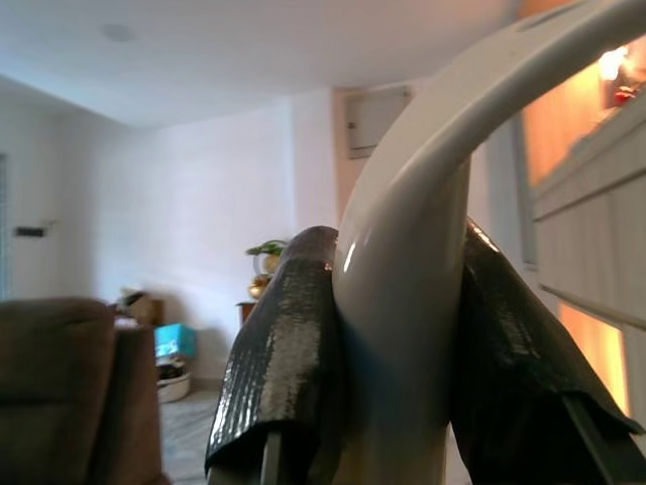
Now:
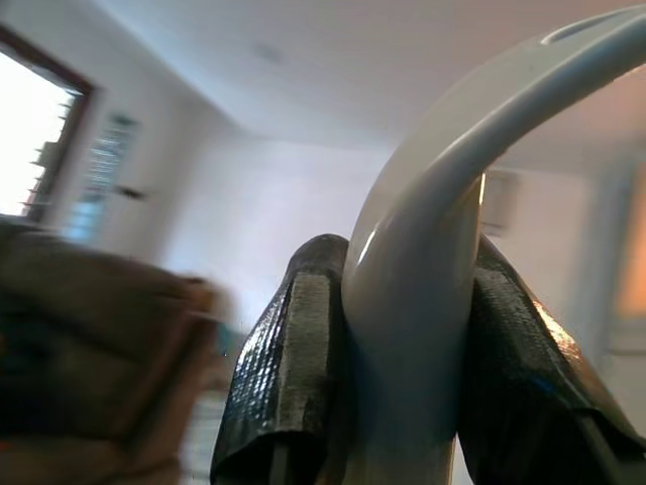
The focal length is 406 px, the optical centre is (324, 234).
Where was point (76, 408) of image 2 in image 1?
[14, 477]
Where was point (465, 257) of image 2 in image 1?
on the gripper
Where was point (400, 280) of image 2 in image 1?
on the gripper
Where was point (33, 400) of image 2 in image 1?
out of view
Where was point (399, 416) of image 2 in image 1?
on the gripper
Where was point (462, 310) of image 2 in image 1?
on the gripper
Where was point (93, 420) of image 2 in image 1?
[39, 481]
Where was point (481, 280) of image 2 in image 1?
on the gripper
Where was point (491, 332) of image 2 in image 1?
on the gripper
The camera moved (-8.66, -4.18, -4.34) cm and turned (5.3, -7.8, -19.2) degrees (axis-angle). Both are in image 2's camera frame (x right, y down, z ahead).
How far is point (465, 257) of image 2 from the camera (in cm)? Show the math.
Same point in image 1: it moves with the camera, so can't triangulate
Depth ≈ 5.9 cm
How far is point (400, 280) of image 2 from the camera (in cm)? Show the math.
Same point in image 1: it moves with the camera, so can't triangulate
Depth ≈ 6.1 cm
